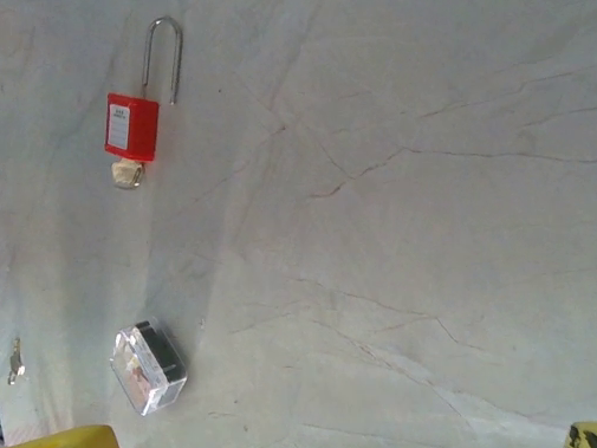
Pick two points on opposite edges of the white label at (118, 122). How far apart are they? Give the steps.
Real span ≈ 3.0 cm
Opposite edges: (117, 146), (120, 105)
Span in pixels = √((120 - 117)² + (146 - 105)²) = 41 px
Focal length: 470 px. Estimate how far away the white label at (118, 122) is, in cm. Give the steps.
Depth = focal length · real span / span in pixels = 470 · 3.0 / 41 = 34.4 cm
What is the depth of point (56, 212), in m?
0.47
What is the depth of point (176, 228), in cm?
35.4
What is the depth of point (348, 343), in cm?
26.9
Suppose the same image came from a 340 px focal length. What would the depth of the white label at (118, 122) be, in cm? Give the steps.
Depth = focal length · real span / span in pixels = 340 · 3.0 / 41 = 24.9 cm
